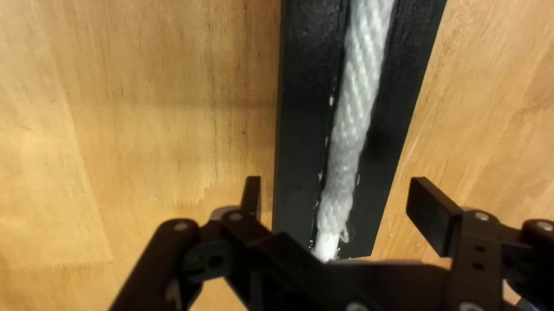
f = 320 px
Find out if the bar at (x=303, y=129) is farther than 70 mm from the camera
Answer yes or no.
yes
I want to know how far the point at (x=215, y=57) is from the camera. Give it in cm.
18.5 cm
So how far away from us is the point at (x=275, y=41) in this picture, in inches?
7.3 in
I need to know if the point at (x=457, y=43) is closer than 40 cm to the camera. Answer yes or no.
yes
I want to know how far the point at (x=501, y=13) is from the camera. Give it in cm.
19.4 cm
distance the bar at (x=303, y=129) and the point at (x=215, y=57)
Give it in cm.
7.1 cm
